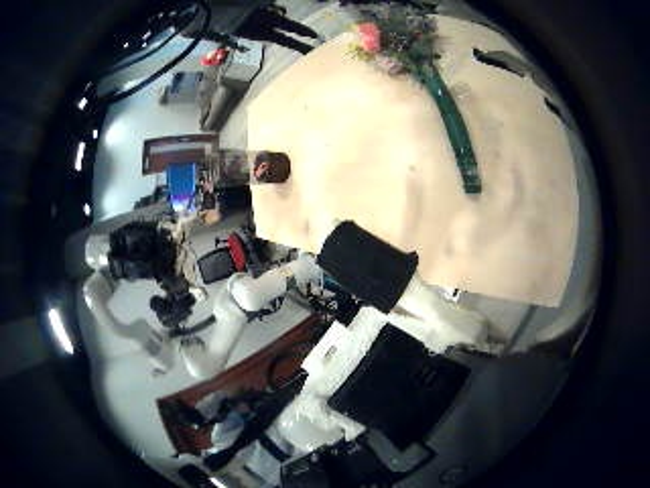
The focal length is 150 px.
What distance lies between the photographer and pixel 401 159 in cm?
28.1

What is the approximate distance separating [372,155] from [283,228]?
44.8 centimetres

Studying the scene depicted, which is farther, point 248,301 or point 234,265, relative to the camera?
point 234,265

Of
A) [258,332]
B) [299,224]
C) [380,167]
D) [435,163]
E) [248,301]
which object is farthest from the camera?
[258,332]

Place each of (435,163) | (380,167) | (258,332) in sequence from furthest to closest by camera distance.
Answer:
1. (258,332)
2. (380,167)
3. (435,163)

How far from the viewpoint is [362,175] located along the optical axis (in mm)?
353

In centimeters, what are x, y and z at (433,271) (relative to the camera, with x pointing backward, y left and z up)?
(-29.0, -25.3, -6.9)

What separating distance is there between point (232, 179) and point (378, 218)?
42.9 centimetres

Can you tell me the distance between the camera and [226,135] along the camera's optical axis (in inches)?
103.20

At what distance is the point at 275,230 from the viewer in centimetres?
68.6

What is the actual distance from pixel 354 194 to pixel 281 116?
1.459 ft

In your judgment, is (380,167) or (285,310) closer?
(380,167)

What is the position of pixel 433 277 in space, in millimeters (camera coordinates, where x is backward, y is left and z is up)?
(-292, -257, -84)

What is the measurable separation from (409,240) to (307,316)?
1.813 metres

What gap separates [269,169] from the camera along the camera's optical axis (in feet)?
1.513

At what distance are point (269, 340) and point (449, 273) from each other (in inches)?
69.57

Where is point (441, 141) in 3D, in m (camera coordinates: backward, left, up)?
(-0.213, -0.238, 0.194)

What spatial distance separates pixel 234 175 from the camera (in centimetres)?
39.7

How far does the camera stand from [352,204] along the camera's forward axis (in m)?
0.394

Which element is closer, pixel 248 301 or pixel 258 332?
pixel 248 301

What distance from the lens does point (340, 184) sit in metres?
0.402

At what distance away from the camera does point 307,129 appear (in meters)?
0.422

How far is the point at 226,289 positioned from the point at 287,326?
4.842ft
